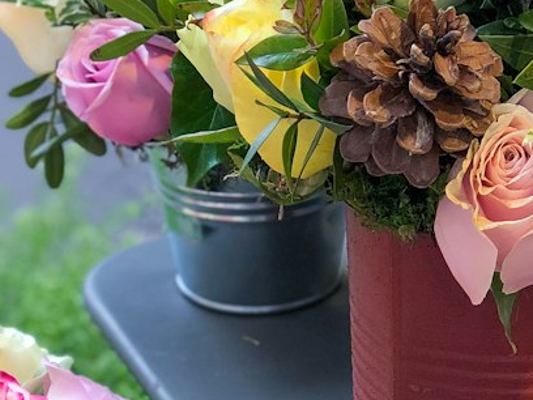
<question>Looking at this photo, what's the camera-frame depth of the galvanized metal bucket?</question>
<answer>128.8 cm</answer>
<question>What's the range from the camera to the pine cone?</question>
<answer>95.9 cm</answer>
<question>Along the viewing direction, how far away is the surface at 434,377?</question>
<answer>104.1 cm</answer>
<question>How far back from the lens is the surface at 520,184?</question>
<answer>96.1 cm</answer>
